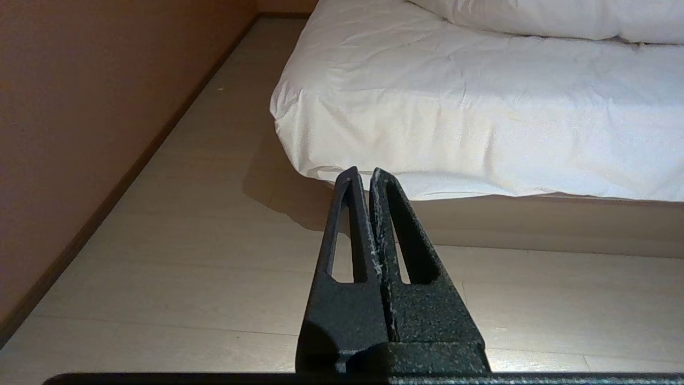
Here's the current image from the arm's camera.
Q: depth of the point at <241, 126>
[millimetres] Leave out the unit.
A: 1579
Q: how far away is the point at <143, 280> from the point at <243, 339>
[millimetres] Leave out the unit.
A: 374
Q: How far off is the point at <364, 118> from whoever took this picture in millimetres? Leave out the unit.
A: 766
